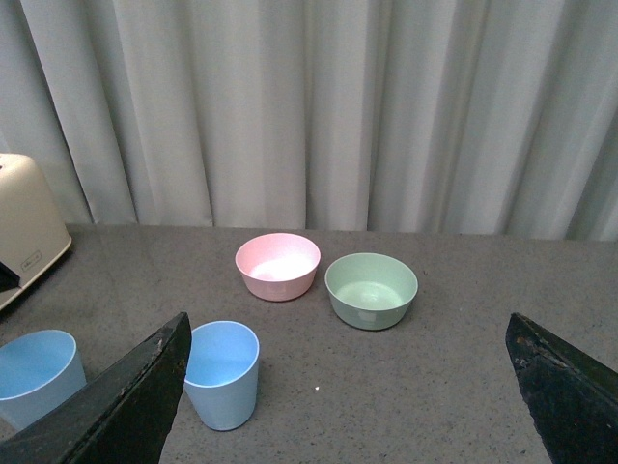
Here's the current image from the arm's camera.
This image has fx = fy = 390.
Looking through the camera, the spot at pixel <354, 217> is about 69.5 cm away.
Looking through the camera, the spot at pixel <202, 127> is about 63.5 cm away.
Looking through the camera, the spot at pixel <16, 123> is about 61.2 cm away.
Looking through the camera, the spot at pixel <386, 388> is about 41.2 cm away.
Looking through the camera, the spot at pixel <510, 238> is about 68.4 cm away.
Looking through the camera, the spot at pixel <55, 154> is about 64.5 cm away.
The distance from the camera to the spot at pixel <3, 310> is 52.0 cm.
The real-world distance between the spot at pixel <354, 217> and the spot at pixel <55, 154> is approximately 52.5 cm.
